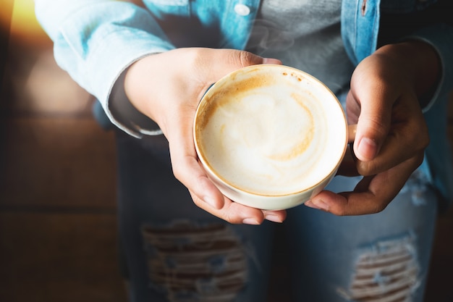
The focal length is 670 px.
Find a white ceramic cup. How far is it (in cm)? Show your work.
Pixel: (270, 135)
Opposite edges: (195, 125), (345, 147)
Size in pixels = sqrt((345 - 195)^2 + (147 - 125)^2) = 152 px
Actual size ≈ 10.6 cm
Depth = focal length * actual size / size in pixels = 670 * 10.6 / 152 = 46.7 cm
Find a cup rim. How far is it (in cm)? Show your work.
Pixel: (243, 190)
Opposite edges: (194, 126), (346, 139)
Size in pixels = sqrt((346 - 194)^2 + (139 - 126)^2) = 153 px
Actual size ≈ 10.0 cm
Depth = focal length * actual size / size in pixels = 670 * 10.0 / 153 = 43.8 cm
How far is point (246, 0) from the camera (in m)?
0.525
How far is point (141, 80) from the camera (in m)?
0.523
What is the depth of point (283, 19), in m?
0.539
